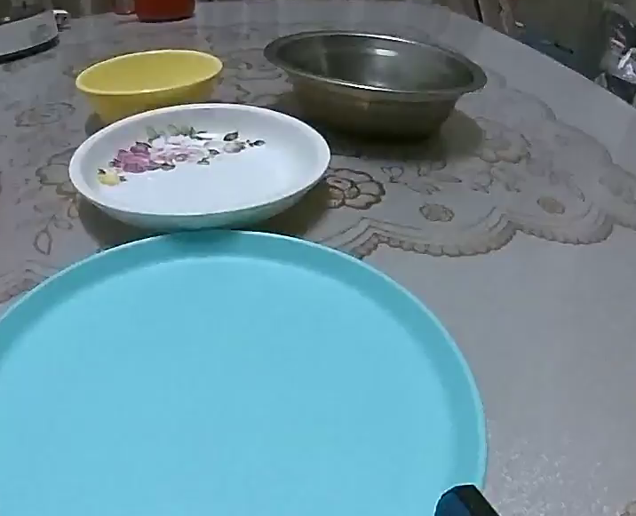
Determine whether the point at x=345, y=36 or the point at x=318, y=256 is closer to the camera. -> The point at x=318, y=256.
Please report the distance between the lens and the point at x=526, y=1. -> Around 2256 mm.
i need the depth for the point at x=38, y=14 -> Around 600 mm.
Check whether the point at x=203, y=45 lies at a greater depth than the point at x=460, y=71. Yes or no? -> Yes.
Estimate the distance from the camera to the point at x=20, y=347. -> Around 205 mm.
